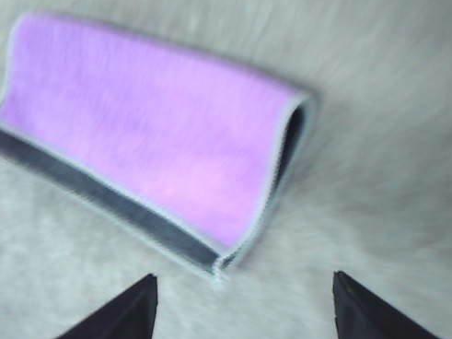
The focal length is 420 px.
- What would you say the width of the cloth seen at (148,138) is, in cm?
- Around 11.8 cm across.
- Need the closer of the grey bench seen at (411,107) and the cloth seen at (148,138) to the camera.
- The grey bench is closer to the camera.
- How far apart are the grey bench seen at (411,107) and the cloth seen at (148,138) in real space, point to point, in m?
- It's about 0.158 m.
